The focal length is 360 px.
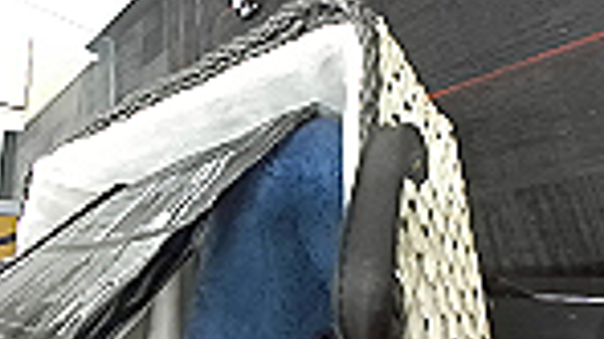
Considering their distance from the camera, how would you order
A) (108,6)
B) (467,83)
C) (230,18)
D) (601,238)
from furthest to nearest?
(108,6), (230,18), (467,83), (601,238)

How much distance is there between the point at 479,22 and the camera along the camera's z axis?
0.803 m

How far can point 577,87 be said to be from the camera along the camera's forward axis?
2.231 ft

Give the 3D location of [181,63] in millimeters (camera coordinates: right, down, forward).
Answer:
(-526, -463, 1541)

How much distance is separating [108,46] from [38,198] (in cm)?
209.4

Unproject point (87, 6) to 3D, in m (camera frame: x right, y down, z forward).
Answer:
(-1.104, -0.842, 1.796)

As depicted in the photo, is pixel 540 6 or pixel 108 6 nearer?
pixel 540 6

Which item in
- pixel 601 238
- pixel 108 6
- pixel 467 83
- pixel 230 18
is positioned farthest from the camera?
pixel 108 6

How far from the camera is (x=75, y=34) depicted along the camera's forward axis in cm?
195.9

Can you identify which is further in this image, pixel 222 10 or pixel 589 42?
pixel 222 10

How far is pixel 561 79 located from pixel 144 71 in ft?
5.514

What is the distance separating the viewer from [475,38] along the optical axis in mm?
803

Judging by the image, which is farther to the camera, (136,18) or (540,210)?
(136,18)

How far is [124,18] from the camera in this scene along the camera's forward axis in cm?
187.6

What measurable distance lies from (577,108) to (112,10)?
80.03 inches

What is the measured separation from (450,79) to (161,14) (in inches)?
58.27

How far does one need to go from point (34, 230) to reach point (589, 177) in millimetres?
837

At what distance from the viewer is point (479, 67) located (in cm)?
79.0

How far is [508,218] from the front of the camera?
71.7 cm

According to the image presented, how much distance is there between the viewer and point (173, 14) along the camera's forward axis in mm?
1659

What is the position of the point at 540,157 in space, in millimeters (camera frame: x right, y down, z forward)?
(458, -23, 699)

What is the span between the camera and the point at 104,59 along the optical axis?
2.098 m

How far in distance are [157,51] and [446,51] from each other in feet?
4.515
